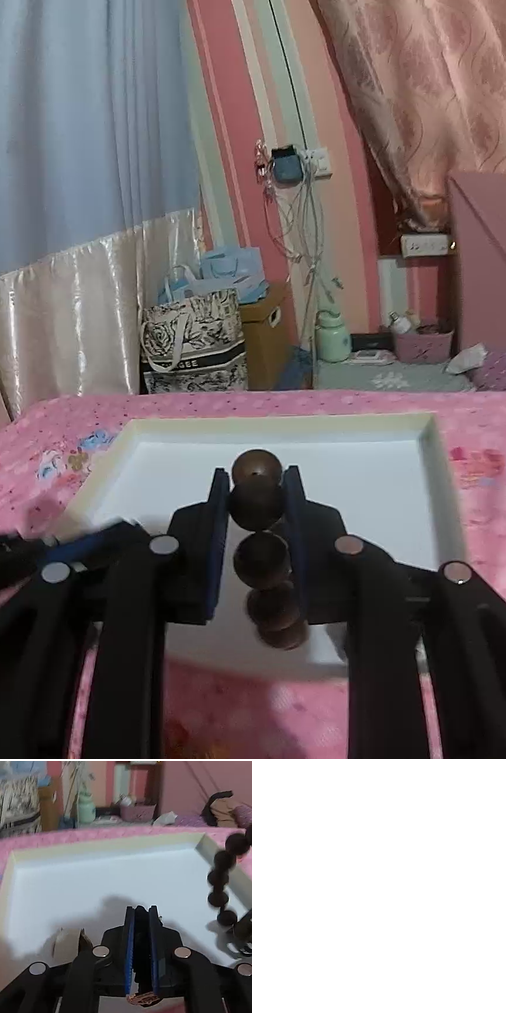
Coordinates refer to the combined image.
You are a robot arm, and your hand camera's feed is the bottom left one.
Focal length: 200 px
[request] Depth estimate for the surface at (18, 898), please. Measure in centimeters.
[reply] 25.7 centimeters
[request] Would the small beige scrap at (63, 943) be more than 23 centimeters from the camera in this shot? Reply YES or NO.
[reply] NO
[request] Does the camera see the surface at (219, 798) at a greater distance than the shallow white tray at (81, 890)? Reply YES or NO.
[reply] YES
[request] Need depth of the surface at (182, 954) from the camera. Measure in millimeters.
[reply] 74 millimeters
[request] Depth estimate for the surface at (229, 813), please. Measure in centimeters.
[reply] 106.1 centimeters
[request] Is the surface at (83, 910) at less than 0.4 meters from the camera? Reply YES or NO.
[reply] YES
